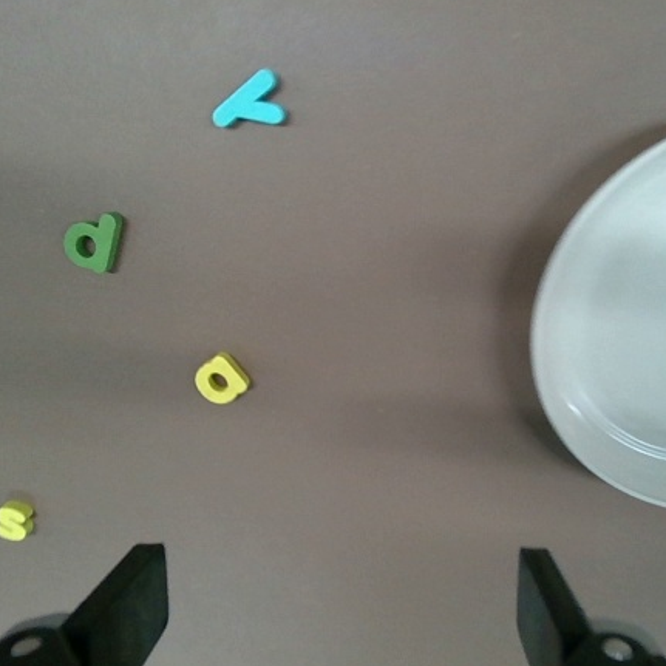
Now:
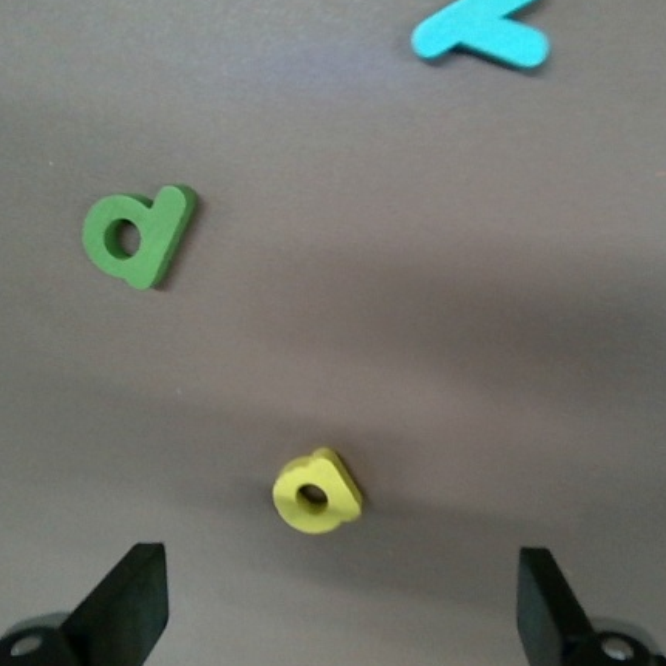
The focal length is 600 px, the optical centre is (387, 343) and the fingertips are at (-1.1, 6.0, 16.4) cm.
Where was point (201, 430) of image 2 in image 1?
[149, 350]
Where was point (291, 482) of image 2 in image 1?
[204, 373]
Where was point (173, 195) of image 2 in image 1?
[108, 218]
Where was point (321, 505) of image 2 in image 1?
[224, 385]
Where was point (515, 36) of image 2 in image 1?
[265, 109]
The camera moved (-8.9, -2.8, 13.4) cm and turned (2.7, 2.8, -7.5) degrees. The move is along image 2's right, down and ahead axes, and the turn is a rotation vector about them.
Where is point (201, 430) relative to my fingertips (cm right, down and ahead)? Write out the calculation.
Match in image 1: (149, 350)
Lens distortion: small
Corrected for the turn = (149, 350) rotated by (-2.7, -2.8, 7.5) degrees = (114, 345)
Shift in x = 114 − 201 = -87 px
Pixels from centre = 114 − 387 = -273 px
Depth = (focal length × move right − pixels from centre × move ahead) ÷ shift = (600 × (-8.9) − (-273) × 13.4) ÷ (-87) = (-5340 − (-3658.2)) ÷ (-87) = -1681.8 ÷ (-87) = 19.3 cm
Right of the camera = (x − centre x) × depth ÷ focal length = (201 − 387) × 19.3 ÷ 600 = -6.0 cm
Down from the camera = (y − centre y) × depth ÷ focal length = (430 − 343) × 19.3 ÷ 600 = 2.8 cm
From the fingertips = (right, down, depth) − fingertips = (-6.0, 2.8, 19.3) − (-1.1, 6.0, 16.4) = (-4.9, -3.2, 2.9) cm
Between the fingers? no
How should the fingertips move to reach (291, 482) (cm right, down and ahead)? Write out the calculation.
Match in image 1: (204, 373)
Lens distortion: small
Corrected for the turn = (204, 373) rotated by (-2.7, -2.8, 7.5) degrees = (167, 375)
Shift in x = 167 − 291 = -124 px
Pixels from centre = 167 − 387 = -220 px
Depth = (focal length × move right − pixels from centre × move ahead) ÷ shift = (600 × (-8.9) − (-220) × 13.4) ÷ (-124) = (-5340 − (-2948)) ÷ (-124) = -2392 ÷ (-124) = 19.3 cm
Right of the camera = (x − centre x) × depth ÷ focal length = (291 − 387) × 19.3 ÷ 600 = -3.1 cm
Down from the camera = (y − centre y) × depth ÷ focal length = (482 − 343) × 19.3 ÷ 600 = 4.5 cm
From the fingertips = (right, down, depth) − fingertips = (-3.1, 4.5, 19.3) − (-1.1, 6.0, 16.4) = (-2.0, -1.5, 2.9) cm
Between the fingers? no
